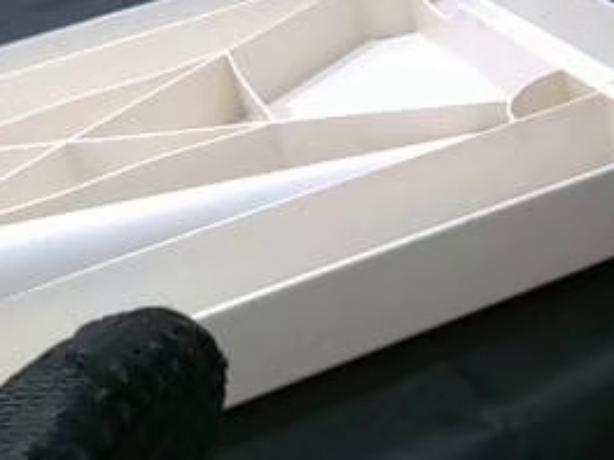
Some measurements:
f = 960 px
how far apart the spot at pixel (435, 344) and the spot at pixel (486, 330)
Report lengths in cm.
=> 1.5
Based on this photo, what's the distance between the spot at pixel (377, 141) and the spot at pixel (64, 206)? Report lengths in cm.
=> 10.9
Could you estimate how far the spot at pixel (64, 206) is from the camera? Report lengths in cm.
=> 33.7
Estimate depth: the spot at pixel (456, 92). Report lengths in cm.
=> 41.8
